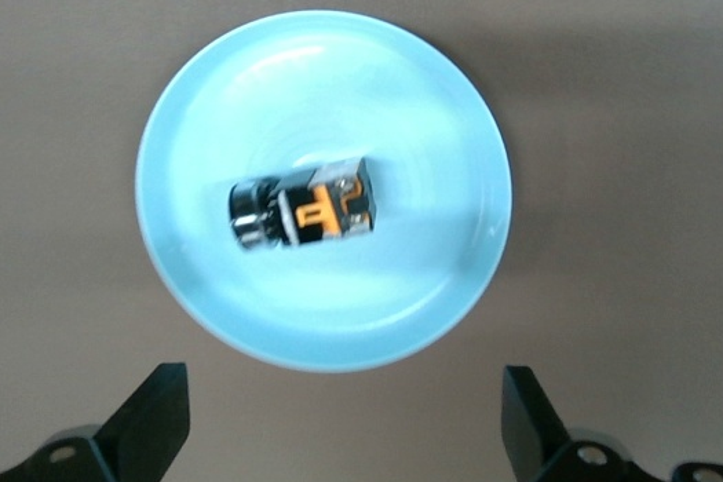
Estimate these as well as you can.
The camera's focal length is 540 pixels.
**Question:** Does the plate fit in 20 in of space side to side? Return a boolean.
**Answer:** True

**Question:** How far apart are the plate at (389, 76) and the switch at (306, 210) in real space, point to point in inches? Round it.
**Answer:** About 3 in.

